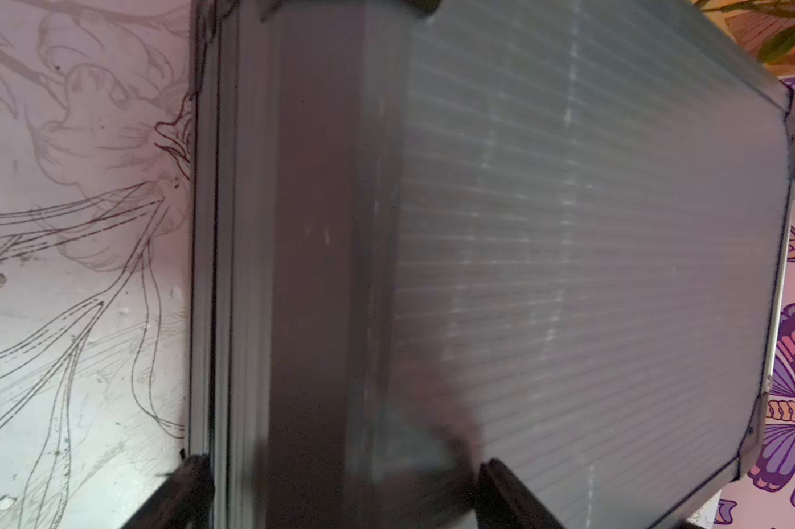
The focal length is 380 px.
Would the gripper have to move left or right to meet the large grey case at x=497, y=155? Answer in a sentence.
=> In this image, the large grey case at x=497, y=155 sits on the gripper's right.
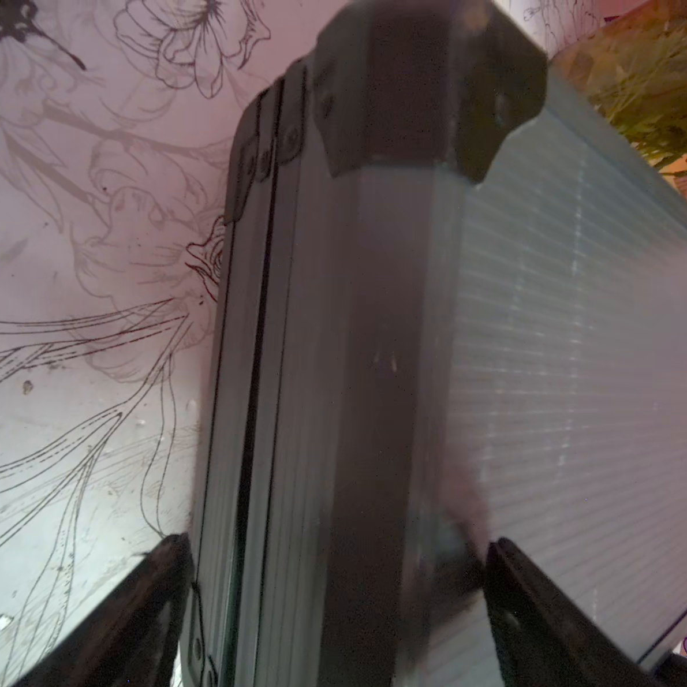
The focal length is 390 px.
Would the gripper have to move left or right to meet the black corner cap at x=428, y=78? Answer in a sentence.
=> In this image, the black corner cap at x=428, y=78 sits on the gripper's right.
